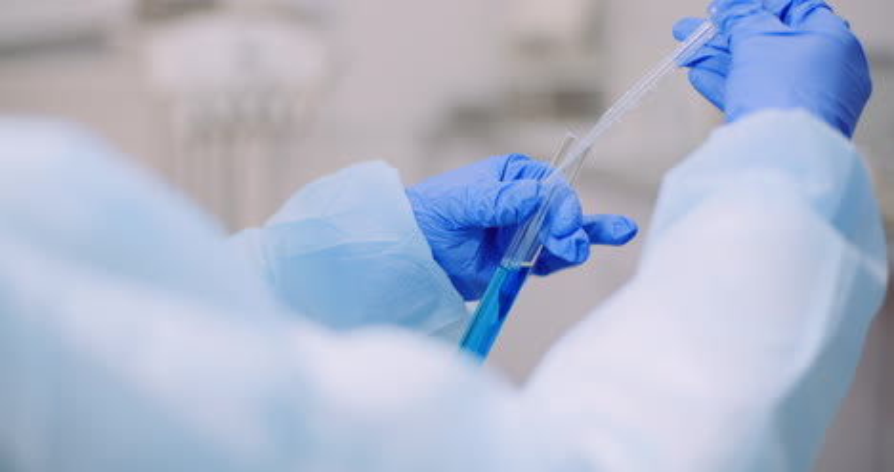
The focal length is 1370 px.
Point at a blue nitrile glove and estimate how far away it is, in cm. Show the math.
Location: (495, 214)
Opposite edges: (415, 214), (637, 230)
Apparent size = sqrt((637 - 415)^2 + (230 - 214)^2) = 223 px
Physical size ≈ 15.0 cm
Depth = focal length * physical size / apparent size = 1370 * 15.0 / 223 = 92.2 cm
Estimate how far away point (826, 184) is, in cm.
67.5
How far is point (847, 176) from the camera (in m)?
0.69
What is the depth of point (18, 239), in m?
0.56
